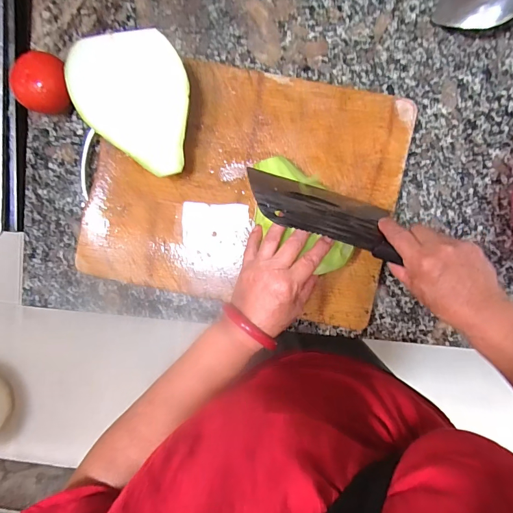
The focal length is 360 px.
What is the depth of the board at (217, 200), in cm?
47.5
